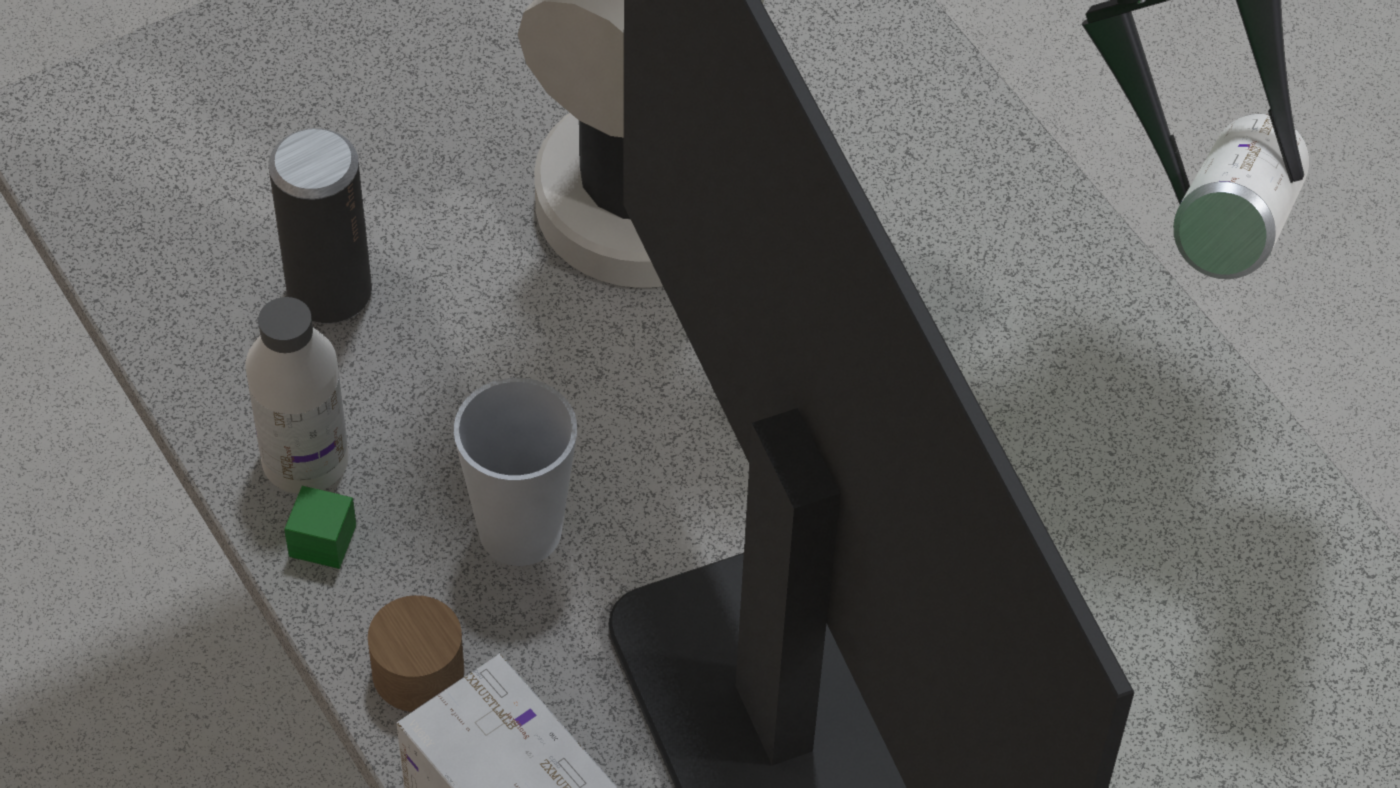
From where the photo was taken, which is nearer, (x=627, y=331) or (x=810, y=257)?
(x=810, y=257)

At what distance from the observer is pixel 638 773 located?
1807 millimetres

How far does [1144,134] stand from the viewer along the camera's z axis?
9.524ft

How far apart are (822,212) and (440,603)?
45.3 centimetres

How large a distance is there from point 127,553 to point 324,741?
0.803 ft

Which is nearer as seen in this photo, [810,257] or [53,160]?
[810,257]

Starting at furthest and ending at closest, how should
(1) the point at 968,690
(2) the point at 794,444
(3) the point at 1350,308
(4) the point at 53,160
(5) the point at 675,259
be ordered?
(3) the point at 1350,308, (4) the point at 53,160, (5) the point at 675,259, (2) the point at 794,444, (1) the point at 968,690

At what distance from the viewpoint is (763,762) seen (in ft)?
5.910

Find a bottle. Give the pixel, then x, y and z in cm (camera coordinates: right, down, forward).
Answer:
[296, 399], at (-23.1, 0.3, 182.7)

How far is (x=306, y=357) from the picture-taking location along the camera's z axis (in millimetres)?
1817

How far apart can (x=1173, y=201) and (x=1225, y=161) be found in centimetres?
119.2

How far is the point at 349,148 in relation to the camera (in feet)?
6.193

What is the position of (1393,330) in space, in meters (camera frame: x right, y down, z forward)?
(0.605, -0.055, 2.784)

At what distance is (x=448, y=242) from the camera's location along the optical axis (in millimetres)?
2018

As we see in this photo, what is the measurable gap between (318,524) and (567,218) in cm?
26.5

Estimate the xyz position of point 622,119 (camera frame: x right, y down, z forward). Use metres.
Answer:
(-0.046, -0.161, 1.875)

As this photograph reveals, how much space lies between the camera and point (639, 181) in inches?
70.69

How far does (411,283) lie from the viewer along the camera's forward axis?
1999 mm

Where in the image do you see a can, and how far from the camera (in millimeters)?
(321, 223), 1891 millimeters
